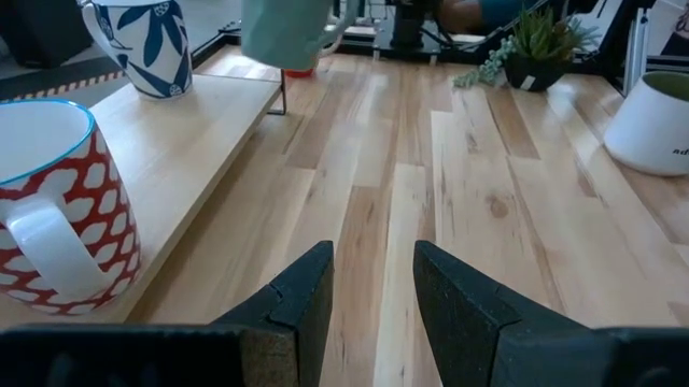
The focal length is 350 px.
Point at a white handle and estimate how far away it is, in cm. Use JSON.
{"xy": [39, 227], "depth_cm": 13.7}
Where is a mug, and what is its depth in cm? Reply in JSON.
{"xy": [70, 262], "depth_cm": 14.6}
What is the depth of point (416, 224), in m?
0.335
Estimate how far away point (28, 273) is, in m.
0.166
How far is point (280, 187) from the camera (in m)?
0.371
